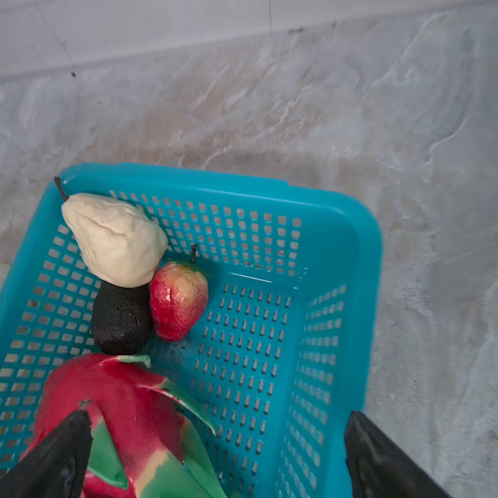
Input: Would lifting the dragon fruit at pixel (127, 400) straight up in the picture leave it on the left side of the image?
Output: Yes
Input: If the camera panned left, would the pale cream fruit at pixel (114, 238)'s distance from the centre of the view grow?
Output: No
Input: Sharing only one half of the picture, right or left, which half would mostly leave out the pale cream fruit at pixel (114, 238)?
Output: Right
